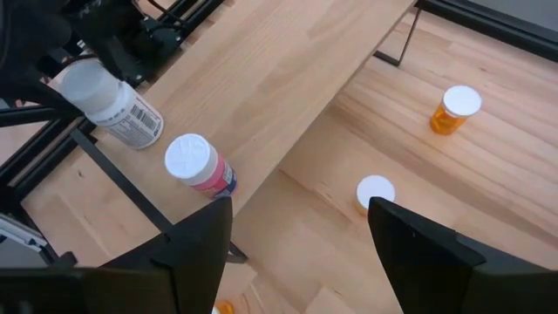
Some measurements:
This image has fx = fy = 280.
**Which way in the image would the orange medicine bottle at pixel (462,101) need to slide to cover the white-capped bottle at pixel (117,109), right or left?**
Left

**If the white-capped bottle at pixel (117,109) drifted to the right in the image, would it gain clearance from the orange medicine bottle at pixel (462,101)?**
No

